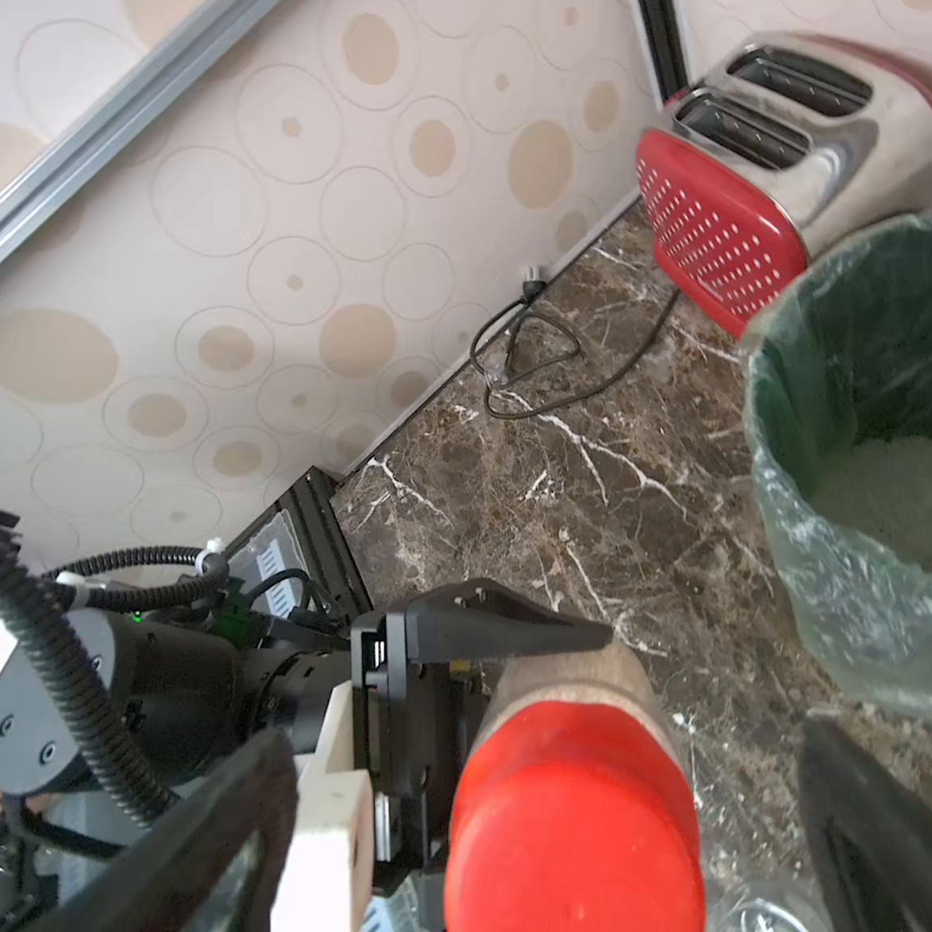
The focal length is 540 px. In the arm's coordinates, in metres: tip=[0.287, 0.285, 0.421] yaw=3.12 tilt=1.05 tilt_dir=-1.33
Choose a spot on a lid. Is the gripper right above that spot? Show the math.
Lid: at (570, 821)
Spot straight below the gripper: (634, 765)
Offset right in the picture ≈ -0.014 m
Offset up in the picture ≈ -0.011 m
Picture right, in the arm's axes = (cos(yaw), sin(yaw)) = (cos(3.12), sin(3.12)) = (-1.000, 0.022)
Picture up, in the arm's axes = (-sin(yaw), cos(yaw)) = (-0.022, -1.000)
Move = offset right × picture right + offset up × picture up = -0.014 × (-1.000, 0.022) + (-0.011) × (-0.022, -1.000) = (0.014, 0.011) m
Goal = tip + move = (0.287, 0.285) + (0.014, 0.011) = (0.301, 0.296) m
Distance to move = √(0.014² + 0.011²) = 0.018 m
Lined up (within 0.02 m)? 0.018 < 0.02, so yes
